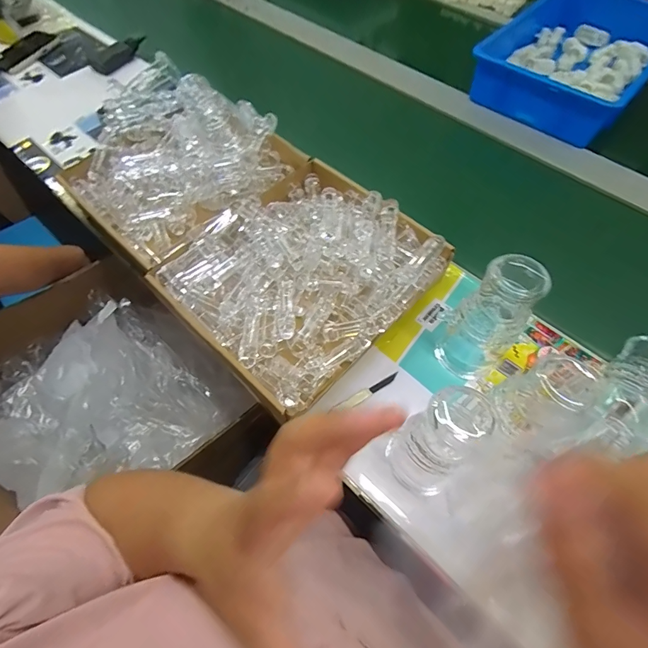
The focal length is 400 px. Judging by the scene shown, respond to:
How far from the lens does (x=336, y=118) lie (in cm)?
150.5

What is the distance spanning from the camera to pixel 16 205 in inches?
41.84

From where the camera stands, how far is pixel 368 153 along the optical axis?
1564 mm

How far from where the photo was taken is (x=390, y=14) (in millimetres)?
1290

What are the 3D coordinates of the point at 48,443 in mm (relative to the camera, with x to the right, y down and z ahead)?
(-433, 188, 623)

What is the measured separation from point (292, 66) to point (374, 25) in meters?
0.314

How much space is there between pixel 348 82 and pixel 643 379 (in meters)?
1.315

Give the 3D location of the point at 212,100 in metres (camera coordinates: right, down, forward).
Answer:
(-0.170, -0.341, 0.606)

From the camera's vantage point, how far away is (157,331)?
2.510 ft

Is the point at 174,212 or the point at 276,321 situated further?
the point at 174,212

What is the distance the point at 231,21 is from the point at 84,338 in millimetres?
1090

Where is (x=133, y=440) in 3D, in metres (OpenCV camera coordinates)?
(-0.311, 0.191, 0.646)

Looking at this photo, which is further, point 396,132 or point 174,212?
point 396,132

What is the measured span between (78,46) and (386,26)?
0.953m

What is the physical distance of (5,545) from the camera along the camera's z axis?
0.282 metres

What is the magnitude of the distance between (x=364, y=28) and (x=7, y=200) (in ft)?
4.086

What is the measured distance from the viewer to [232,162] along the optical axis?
59.5 centimetres

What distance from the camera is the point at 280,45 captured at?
1.269 metres

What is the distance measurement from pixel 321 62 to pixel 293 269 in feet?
3.662

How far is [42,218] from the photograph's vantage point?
1.032 m

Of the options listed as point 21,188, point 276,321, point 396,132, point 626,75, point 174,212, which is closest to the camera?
point 276,321

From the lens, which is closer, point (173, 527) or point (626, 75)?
point (173, 527)

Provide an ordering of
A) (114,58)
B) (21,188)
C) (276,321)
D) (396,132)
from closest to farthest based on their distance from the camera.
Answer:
(276,321)
(114,58)
(21,188)
(396,132)
